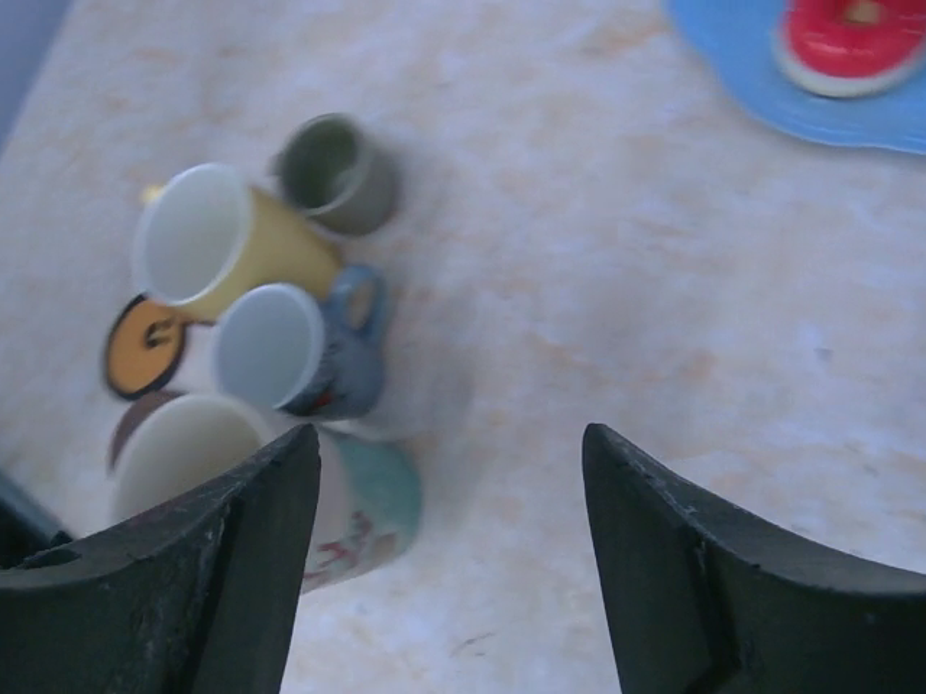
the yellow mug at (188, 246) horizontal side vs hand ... Left
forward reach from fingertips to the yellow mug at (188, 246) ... 20.3 cm
